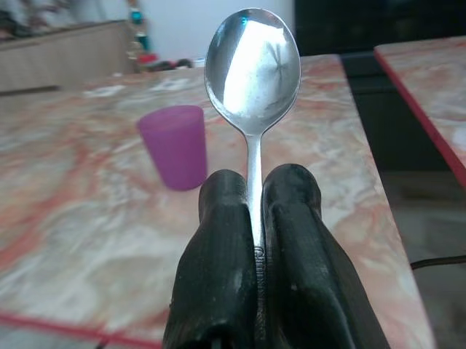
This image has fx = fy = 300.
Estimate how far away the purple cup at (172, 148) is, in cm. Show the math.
Actual size: about 5.3 cm
Opposite edges: (148, 151), (205, 146)
Size in pixels = sqrt((205 - 148)^2 + (151 - 146)^2) = 57 px
Distance = focal length * actual size / size in pixels = 300 * 5.3 / 57 = 27.9 cm
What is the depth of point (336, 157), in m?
0.31
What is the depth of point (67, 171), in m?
0.38
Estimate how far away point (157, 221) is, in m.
0.26
